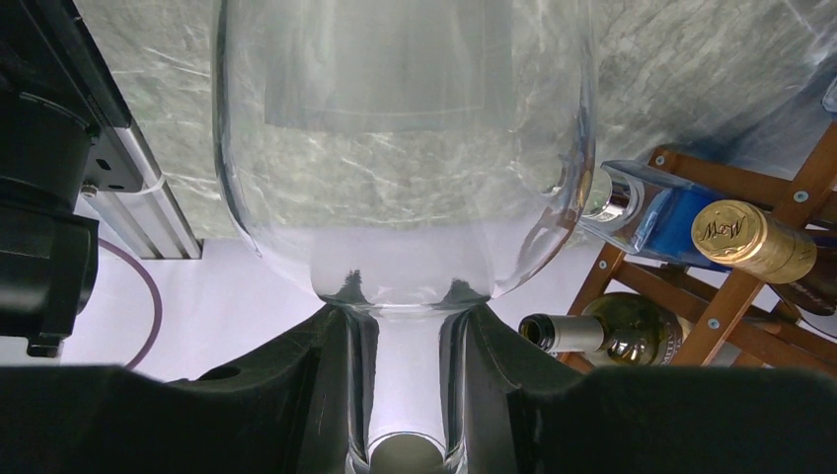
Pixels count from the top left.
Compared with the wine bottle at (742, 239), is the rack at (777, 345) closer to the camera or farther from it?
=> farther
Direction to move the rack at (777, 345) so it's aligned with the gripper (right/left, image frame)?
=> left
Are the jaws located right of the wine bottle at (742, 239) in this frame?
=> No.
